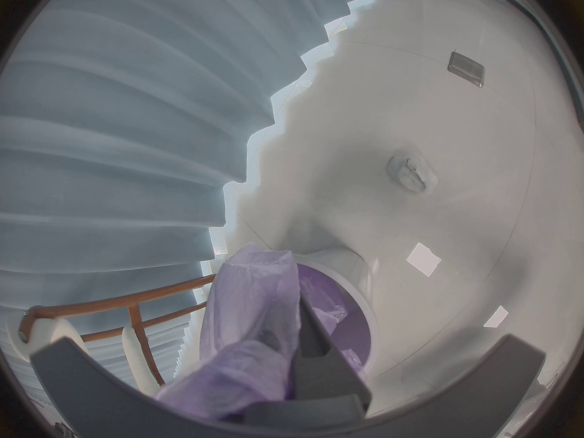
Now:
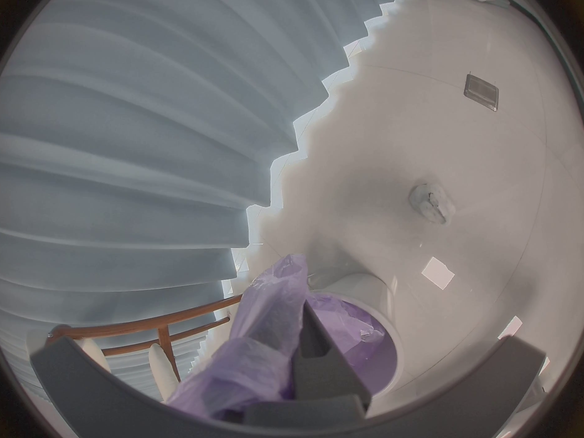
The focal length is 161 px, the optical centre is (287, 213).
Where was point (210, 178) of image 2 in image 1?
[181, 149]
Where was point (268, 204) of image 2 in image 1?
[244, 179]
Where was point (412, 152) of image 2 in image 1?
[391, 123]
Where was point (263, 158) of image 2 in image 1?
[240, 133]
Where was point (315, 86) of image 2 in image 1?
[293, 61]
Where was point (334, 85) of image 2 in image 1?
[314, 60]
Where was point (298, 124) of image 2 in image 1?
[276, 99]
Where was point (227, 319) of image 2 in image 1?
[206, 303]
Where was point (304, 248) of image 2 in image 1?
[281, 224]
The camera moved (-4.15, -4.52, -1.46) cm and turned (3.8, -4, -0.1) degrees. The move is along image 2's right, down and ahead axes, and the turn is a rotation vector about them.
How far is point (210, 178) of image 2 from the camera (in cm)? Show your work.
In image 1: (181, 149)
Lens distortion: too large to triangulate
Depth ≈ 37.1 cm
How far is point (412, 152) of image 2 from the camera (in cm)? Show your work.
In image 1: (391, 123)
Lens distortion: too large to triangulate
Depth ≈ 34.0 cm
